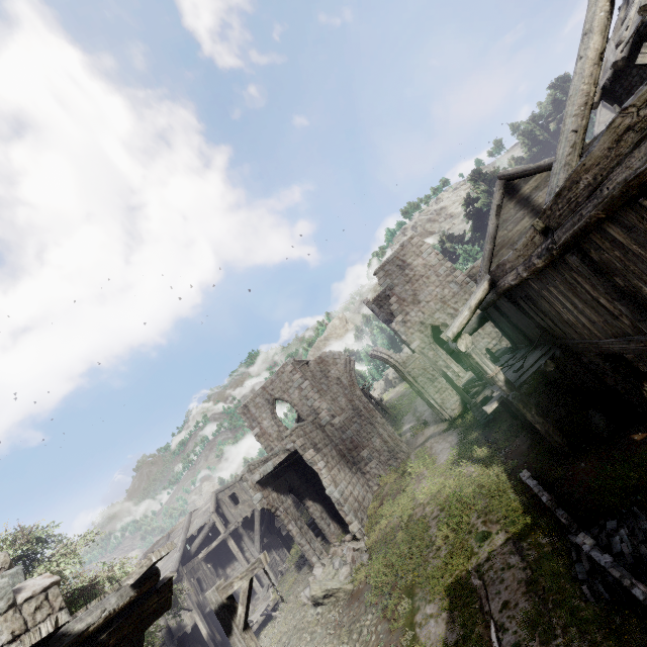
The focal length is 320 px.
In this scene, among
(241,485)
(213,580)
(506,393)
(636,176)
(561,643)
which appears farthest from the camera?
(241,485)

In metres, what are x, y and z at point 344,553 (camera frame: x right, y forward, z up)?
(0.99, 15.43, -10.97)

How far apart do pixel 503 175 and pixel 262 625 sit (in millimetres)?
27543

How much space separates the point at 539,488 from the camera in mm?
8273

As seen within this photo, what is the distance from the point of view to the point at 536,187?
1475 centimetres

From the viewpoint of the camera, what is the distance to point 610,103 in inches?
692

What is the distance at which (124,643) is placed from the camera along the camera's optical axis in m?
4.42

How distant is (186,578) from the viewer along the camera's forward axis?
2122cm

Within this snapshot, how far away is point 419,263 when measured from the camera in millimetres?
23250

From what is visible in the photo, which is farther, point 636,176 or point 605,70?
point 605,70

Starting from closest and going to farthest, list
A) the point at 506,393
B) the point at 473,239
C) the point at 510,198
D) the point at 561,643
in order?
the point at 561,643
the point at 506,393
the point at 510,198
the point at 473,239

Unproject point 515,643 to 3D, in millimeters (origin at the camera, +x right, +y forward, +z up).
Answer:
(3752, 6336, -6267)

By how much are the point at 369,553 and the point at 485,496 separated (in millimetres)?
6527

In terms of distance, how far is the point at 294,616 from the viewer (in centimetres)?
1570

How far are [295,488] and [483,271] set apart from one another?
55.3ft

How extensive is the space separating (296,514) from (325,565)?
368 centimetres

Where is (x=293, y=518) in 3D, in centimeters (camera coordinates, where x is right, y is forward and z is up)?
(-170, 1841, -1107)

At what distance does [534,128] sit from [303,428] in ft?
228

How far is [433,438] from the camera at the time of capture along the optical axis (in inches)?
812

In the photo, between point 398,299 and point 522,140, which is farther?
point 522,140

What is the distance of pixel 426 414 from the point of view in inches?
1042

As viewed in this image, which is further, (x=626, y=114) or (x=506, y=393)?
(x=506, y=393)

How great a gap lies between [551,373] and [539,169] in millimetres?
8548
